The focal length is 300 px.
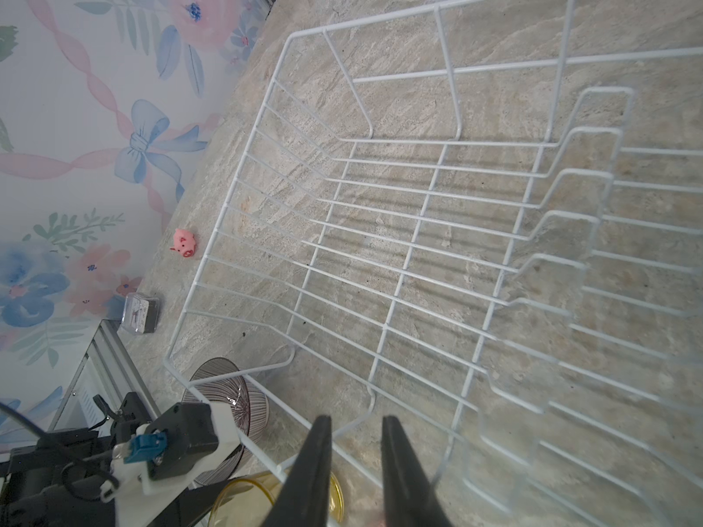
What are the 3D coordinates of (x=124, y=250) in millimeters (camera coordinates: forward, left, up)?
(600, 454, 24)

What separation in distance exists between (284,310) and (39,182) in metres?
0.460

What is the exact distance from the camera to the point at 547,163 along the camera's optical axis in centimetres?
25.7

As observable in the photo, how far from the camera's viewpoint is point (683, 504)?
172mm

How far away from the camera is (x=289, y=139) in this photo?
449 millimetres

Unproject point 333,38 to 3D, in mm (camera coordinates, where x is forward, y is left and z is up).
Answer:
(454, 27, 323)

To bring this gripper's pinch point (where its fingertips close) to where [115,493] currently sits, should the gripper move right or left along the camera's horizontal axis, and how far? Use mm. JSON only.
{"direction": "left", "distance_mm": 154}

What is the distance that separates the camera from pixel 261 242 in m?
0.424

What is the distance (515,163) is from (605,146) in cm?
6.5

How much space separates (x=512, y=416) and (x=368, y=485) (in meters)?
0.139

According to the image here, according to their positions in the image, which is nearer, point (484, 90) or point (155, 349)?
point (484, 90)

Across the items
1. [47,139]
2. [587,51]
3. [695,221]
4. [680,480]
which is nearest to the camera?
[680,480]

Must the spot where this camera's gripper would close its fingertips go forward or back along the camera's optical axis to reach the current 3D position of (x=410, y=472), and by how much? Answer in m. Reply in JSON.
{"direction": "back", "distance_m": 0.026}

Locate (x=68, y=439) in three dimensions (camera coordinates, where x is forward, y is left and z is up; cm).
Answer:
(34.2, 32.3, -18.9)

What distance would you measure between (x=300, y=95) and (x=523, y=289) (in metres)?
0.410

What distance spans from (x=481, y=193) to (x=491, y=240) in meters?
0.046

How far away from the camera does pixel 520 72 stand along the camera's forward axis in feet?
0.950

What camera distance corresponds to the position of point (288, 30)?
1.725 feet

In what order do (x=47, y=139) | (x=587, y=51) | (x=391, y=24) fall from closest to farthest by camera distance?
(x=587, y=51) < (x=391, y=24) < (x=47, y=139)

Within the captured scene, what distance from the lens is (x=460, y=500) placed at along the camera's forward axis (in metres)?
0.229

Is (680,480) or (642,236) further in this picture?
(642,236)

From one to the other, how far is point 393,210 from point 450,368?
0.529 feet

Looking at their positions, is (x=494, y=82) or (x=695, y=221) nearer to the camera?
(x=695, y=221)

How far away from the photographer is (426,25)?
0.366 meters

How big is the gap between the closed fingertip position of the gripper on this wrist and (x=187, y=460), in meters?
0.145

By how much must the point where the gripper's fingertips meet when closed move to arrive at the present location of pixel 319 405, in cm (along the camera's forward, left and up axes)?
(21.8, 3.4, -9.0)

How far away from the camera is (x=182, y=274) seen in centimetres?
50.5
